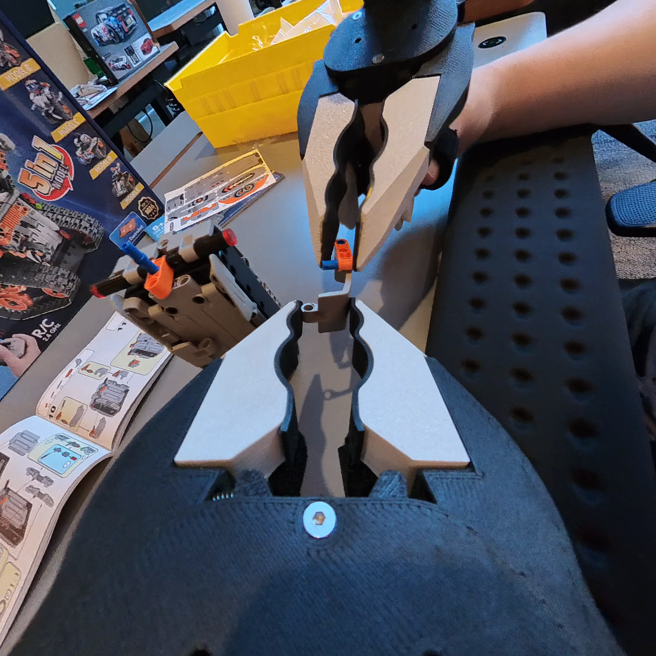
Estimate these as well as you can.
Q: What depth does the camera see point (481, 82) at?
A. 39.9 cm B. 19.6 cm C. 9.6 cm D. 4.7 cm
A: B.
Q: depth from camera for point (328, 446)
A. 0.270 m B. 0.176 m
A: B.
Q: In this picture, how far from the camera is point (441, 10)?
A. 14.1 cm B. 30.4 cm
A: A.
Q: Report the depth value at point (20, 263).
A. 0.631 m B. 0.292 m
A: B.
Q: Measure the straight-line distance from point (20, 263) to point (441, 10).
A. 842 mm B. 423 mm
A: B.
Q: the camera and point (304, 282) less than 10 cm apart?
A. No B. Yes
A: A.
